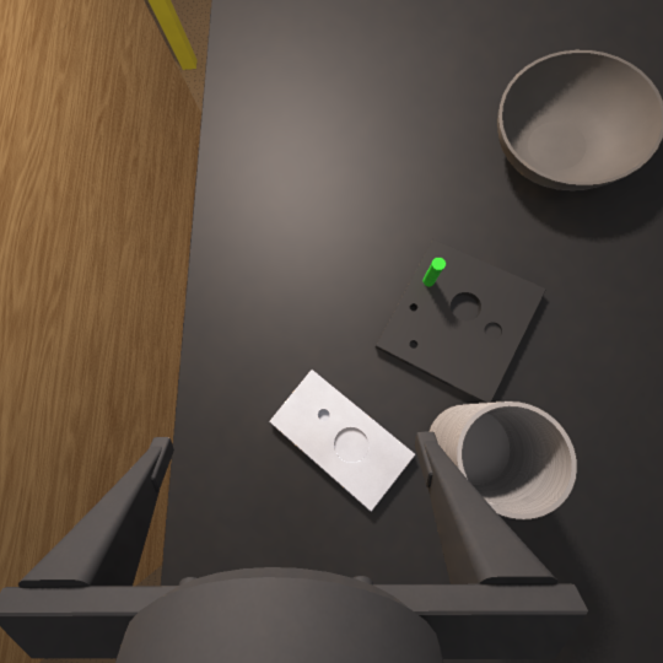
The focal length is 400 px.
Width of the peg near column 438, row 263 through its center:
0.4 inches
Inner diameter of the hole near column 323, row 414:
0.5 inches
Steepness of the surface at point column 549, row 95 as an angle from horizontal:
44 deg
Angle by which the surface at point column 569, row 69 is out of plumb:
23 deg
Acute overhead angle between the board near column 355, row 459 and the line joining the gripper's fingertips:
41 deg
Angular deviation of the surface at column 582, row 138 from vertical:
88 deg
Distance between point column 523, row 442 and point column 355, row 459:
5.7 inches
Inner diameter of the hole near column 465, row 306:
1.1 inches
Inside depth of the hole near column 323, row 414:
0.3 inches
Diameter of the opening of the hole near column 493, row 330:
0.6 inches
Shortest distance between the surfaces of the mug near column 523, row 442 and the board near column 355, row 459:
0.6 inches
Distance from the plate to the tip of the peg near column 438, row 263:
1.9 inches
